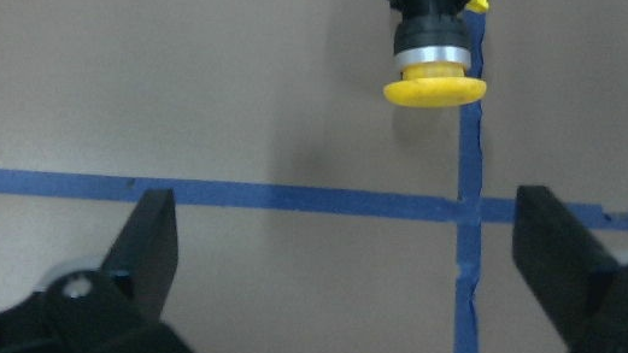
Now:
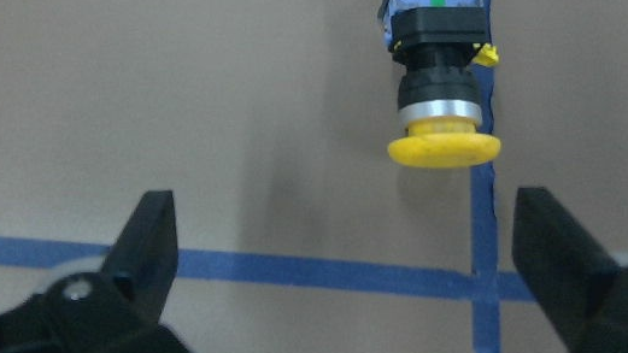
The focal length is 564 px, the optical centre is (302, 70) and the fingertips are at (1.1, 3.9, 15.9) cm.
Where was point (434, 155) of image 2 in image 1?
[425, 97]
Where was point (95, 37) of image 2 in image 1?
out of view
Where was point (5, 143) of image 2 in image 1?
[34, 89]
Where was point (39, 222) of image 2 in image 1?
[70, 158]
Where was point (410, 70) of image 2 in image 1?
[405, 18]
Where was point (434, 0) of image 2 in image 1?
out of view
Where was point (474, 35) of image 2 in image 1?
out of view
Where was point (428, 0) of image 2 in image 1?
out of view
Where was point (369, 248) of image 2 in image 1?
[366, 179]
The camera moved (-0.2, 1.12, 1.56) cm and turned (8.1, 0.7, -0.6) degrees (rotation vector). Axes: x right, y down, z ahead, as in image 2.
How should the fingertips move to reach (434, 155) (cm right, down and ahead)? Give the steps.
Same point in image 1: (425, 97)
Lens distortion: small
Corrected for the turn = (425, 97) rotated by (-8.1, -0.7, 0.6) degrees = (419, 179)
Shift in y = 179 - 155 = 24 px
Pixels from centre = 179 - 70 = 109 px
Depth = (focal length · move down - pixels from centre · move ahead) / shift = (564 · 1.12 - 109 · 1.56) / 24 = (631.68 - 170.04) / 24 = 461.64 / 24 = 19.2 cm
Right of the camera = (x - centre x) · depth / focal length = (434 - 302) · 19.2 / 564 = 4.5 cm
Down from the camera = (y - centre y) · depth / focal length = (155 - 70) · 19.2 / 564 = 2.9 cm
From the fingertips = (right, down, depth) - fingertips = (4.5, 2.9, 19.2) - (1.1, 3.9, 15.9) = (3.4, -1.0, 3.3) cm
Is that point where the fingertips would close? no
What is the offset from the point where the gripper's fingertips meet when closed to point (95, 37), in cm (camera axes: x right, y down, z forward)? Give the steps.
Same point in image 1: out of view, so can't triangulate
Depth by eye ≈ 23.1 cm
Right of the camera = (x - centre x) · depth / focal length = (95 - 302) · 23.1 / 564 = -8.5 cm
Down from the camera = (y - centre y) · depth / focal length = (37 - 70) · 23.1 / 564 = -1.4 cm
From the fingertips = (right, down, depth) - fingertips = (-8.5, -1.4, 23.1) - (1.1, 3.9, 15.9) = (-9.6, -5.3, 7.2) cm
Is that point where the fingertips would close? no
